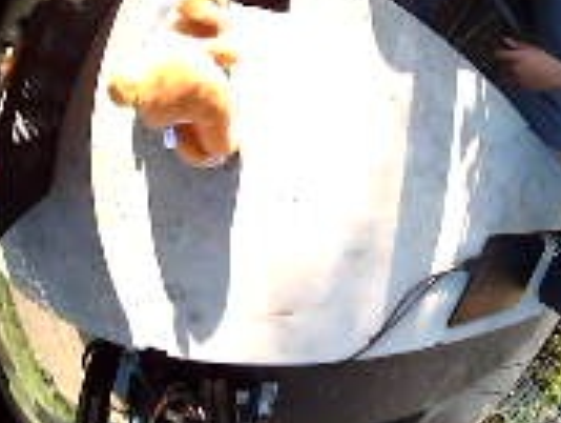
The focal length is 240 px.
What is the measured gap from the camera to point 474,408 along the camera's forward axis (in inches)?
74.27

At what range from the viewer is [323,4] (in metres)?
0.23

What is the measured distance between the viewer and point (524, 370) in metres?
1.98

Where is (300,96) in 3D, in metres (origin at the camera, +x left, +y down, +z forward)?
(-0.015, -0.130, 0.262)

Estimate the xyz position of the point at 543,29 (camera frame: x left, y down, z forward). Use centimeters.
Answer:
(-52.8, -43.4, 20.7)

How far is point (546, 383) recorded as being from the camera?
1584mm

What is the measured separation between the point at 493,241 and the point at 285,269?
409 millimetres

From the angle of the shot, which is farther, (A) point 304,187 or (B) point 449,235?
(B) point 449,235

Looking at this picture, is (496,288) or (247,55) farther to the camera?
(496,288)

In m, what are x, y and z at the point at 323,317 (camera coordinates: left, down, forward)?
(-0.057, 0.167, 0.364)

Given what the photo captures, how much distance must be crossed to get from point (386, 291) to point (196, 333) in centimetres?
30.8

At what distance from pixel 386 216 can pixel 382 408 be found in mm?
1835

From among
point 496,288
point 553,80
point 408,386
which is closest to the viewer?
point 553,80

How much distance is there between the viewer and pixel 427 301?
387 millimetres

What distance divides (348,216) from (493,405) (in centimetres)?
485.1

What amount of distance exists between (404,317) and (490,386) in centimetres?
323.8

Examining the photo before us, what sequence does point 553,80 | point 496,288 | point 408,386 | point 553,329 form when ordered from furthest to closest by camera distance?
point 553,329 → point 408,386 → point 496,288 → point 553,80

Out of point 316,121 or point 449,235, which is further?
point 449,235

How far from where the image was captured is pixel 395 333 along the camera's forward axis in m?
0.41

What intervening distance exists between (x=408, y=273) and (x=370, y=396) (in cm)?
144.8

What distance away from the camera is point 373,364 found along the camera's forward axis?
115.0cm

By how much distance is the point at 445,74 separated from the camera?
257 millimetres

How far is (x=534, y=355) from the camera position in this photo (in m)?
1.86
